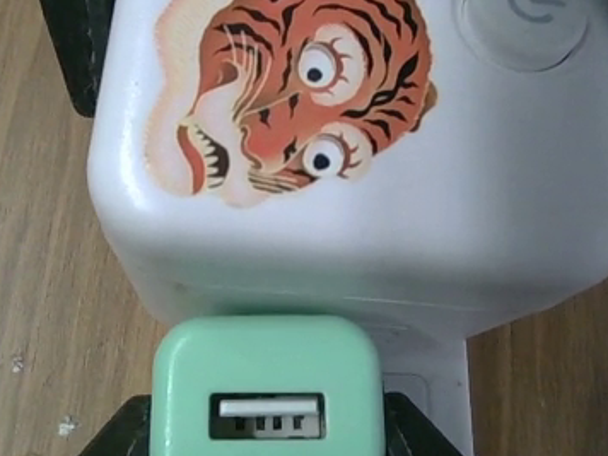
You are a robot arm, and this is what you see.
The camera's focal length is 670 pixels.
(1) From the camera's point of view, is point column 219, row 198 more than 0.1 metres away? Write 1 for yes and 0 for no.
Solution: 0
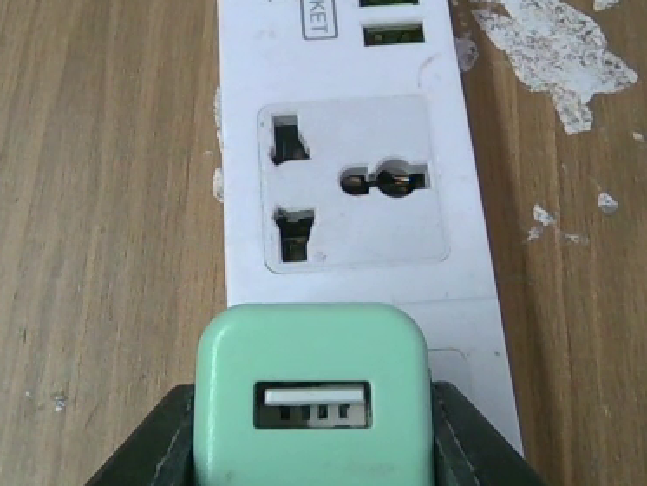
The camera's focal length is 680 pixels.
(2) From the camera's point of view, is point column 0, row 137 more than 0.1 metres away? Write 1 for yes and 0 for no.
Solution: 1
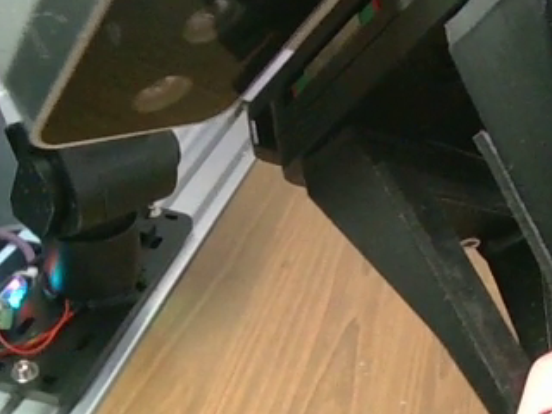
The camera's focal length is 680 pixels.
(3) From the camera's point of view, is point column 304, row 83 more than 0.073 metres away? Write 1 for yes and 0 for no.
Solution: 1
